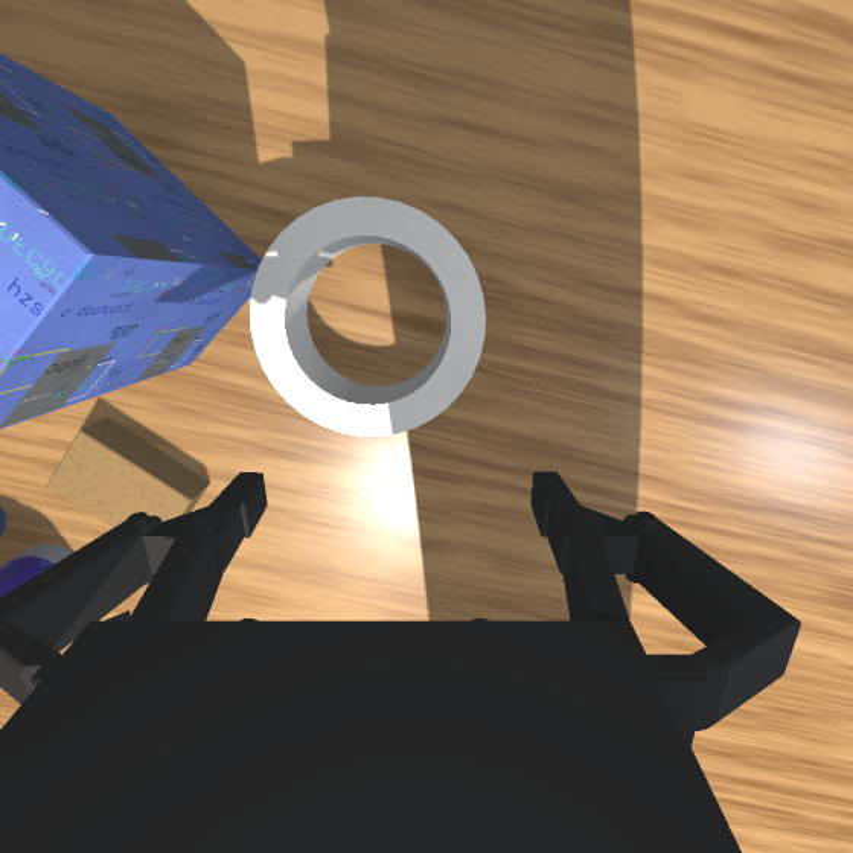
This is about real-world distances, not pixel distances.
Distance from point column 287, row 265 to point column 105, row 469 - 15cm
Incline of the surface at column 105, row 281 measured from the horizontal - 90°
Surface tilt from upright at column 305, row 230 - 90°
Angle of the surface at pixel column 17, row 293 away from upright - 90°
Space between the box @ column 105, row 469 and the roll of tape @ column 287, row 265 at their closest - 8cm
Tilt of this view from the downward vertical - 15°
